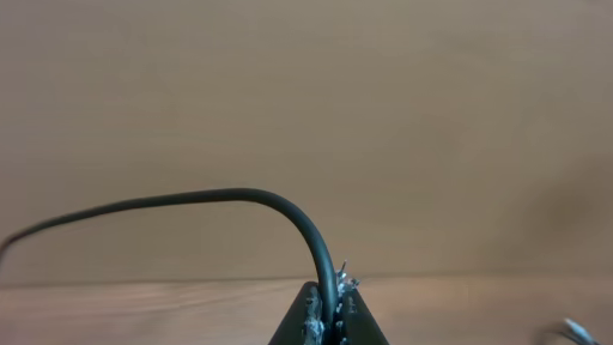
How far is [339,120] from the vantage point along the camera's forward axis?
18.58 inches

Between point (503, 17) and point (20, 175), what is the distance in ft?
1.83

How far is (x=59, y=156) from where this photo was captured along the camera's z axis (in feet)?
1.43

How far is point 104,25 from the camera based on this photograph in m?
0.36

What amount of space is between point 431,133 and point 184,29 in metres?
0.33

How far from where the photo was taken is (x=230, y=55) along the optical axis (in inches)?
15.60

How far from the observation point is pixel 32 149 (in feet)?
1.40

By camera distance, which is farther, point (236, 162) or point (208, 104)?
point (236, 162)

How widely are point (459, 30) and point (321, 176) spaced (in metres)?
0.25

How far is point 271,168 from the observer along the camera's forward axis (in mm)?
501

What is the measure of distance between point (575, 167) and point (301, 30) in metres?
0.52

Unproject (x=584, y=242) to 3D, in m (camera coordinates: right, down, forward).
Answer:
(0.587, 0.148, 0.777)

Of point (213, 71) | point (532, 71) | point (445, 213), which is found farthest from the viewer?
point (445, 213)

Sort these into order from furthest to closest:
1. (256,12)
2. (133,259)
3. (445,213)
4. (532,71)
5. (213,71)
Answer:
1. (445,213)
2. (133,259)
3. (532,71)
4. (213,71)
5. (256,12)

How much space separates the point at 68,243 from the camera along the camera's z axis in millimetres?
522

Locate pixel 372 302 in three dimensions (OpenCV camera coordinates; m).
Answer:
(0.113, 0.219, 0.654)

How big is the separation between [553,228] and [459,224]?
223mm

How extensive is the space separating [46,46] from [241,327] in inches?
16.65

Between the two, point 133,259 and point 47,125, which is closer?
point 47,125

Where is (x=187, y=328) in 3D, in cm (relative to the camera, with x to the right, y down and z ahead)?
(-16.5, 21.7, 55.7)

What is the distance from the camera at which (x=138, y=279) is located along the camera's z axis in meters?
0.59

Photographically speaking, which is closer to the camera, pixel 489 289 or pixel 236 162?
pixel 236 162

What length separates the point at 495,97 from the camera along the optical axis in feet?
1.60
